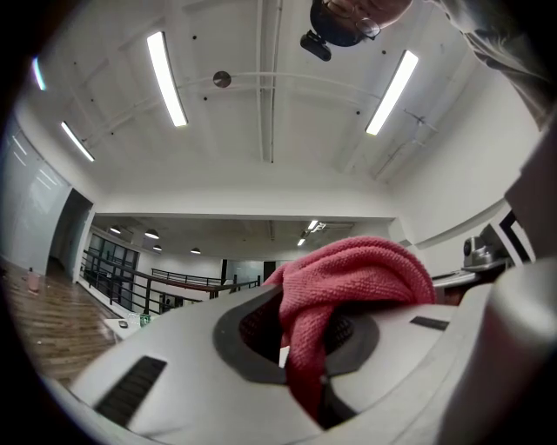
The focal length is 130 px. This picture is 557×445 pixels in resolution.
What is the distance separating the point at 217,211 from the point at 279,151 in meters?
1.661

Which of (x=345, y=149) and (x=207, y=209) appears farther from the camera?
(x=345, y=149)

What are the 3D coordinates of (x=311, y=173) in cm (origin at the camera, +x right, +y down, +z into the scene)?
(42.1, -87.3, 256.0)

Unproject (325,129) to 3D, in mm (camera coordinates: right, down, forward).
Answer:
(626, -1586, 2066)

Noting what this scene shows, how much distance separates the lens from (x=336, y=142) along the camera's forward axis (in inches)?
89.83

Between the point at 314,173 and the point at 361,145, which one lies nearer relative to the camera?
the point at 361,145

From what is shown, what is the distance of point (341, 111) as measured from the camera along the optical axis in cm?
174.2

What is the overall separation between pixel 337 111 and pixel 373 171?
1.657 m

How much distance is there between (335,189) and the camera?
2456 millimetres

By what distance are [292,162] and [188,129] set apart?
7.427ft

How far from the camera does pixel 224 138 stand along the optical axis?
7.240 ft

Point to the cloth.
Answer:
(349, 292)

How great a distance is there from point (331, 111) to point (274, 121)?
38.07 inches

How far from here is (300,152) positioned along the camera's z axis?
2.501 m

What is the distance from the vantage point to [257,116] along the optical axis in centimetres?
191.2

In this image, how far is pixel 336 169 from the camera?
2.692 meters

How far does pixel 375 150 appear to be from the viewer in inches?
88.00
